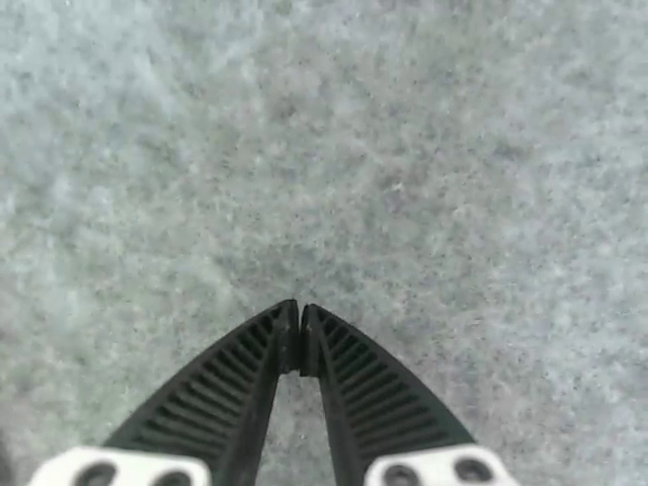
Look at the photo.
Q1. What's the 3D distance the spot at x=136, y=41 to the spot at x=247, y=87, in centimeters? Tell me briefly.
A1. Close to 3.2 cm.

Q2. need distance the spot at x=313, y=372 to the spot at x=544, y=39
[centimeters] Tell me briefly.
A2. Around 11.3 cm, point to point.

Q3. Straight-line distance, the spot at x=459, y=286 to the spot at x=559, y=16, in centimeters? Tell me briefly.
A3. Around 8.2 cm, point to point.

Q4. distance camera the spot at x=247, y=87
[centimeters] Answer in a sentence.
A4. The camera is 12.6 cm from the spot at x=247, y=87.

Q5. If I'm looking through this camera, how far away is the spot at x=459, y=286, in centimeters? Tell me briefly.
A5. About 13.1 cm.

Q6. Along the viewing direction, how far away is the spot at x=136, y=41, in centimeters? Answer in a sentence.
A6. It's 12.4 cm away.

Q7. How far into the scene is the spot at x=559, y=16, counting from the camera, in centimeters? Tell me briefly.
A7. Roughly 13.2 cm.

